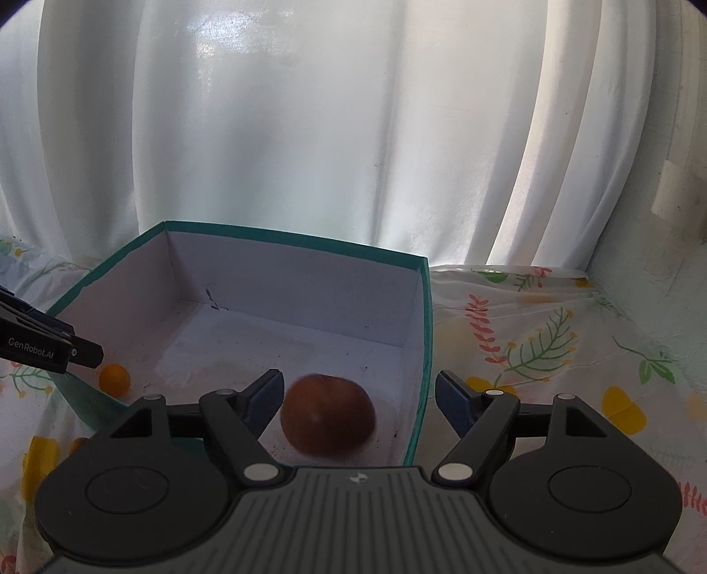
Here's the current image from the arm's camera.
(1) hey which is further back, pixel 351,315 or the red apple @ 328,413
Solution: pixel 351,315
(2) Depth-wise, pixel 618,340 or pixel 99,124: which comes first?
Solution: pixel 99,124
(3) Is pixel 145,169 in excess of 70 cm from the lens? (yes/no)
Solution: no
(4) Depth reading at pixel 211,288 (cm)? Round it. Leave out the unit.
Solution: 36
